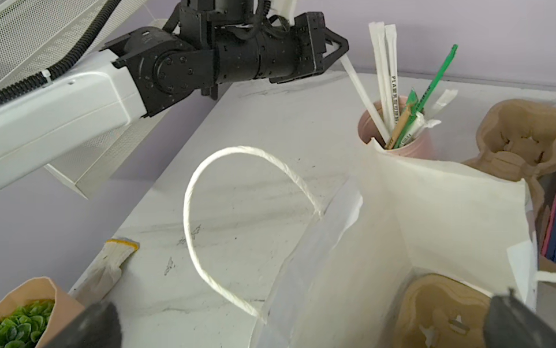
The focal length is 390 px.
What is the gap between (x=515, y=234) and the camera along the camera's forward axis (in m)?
0.273

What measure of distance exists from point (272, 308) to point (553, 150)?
407 millimetres

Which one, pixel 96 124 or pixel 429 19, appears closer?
pixel 96 124

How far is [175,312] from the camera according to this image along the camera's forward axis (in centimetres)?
63.7

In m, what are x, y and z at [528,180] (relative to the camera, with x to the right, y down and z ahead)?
(0.302, 0.005, 0.462)

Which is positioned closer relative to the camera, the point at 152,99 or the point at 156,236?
the point at 152,99

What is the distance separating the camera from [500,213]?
27.3cm

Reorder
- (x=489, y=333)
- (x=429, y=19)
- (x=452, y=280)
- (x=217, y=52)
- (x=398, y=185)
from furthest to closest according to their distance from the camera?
(x=429, y=19), (x=452, y=280), (x=217, y=52), (x=398, y=185), (x=489, y=333)

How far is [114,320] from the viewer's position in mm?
107

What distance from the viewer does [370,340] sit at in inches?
17.09

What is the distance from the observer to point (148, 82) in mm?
344

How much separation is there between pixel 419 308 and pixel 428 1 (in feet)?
1.411

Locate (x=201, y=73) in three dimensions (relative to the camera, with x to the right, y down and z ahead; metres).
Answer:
(-0.073, -0.092, 0.365)

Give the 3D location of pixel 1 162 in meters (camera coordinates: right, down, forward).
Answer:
(-0.208, -0.012, 0.308)

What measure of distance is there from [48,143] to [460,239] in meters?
0.351

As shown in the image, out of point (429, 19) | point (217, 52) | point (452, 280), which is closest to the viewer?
point (217, 52)

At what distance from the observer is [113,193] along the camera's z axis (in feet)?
2.700

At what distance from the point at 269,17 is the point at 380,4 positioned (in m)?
0.303

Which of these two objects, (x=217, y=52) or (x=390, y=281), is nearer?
(x=217, y=52)

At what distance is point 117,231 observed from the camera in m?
0.798

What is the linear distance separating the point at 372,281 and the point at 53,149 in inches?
12.03

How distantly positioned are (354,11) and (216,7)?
0.415 m

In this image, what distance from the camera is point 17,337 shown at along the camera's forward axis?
57.4 centimetres
